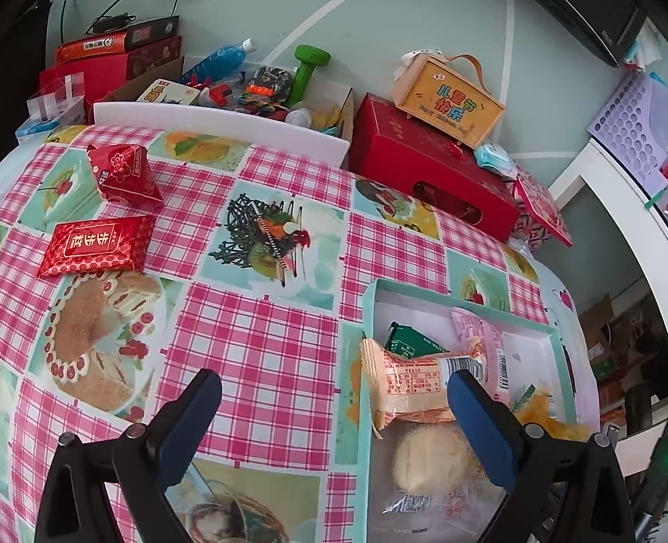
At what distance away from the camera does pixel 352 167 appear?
44.7 centimetres

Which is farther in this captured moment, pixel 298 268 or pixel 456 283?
pixel 456 283

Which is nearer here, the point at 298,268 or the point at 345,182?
the point at 298,268

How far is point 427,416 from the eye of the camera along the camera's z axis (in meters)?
0.159

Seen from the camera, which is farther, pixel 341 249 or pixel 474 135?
pixel 474 135

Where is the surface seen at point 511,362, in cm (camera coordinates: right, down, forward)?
(20.8, 10.2, 26.8)

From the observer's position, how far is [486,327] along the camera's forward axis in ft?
0.757

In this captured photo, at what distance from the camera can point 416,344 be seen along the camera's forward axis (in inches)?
8.25

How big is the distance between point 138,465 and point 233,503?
12.5cm

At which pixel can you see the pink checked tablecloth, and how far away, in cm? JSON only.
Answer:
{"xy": [261, 344], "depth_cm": 19.6}

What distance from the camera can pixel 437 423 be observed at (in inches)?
6.50

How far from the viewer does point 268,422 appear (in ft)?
0.544

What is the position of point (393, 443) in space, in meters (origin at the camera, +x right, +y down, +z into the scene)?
(0.046, 0.128, 0.179)

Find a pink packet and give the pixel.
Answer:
[484,339]

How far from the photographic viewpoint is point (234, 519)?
0.117 meters

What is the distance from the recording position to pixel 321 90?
529mm

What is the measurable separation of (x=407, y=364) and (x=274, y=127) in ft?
1.026

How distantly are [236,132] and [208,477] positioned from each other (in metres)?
0.368

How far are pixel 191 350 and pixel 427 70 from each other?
561 millimetres
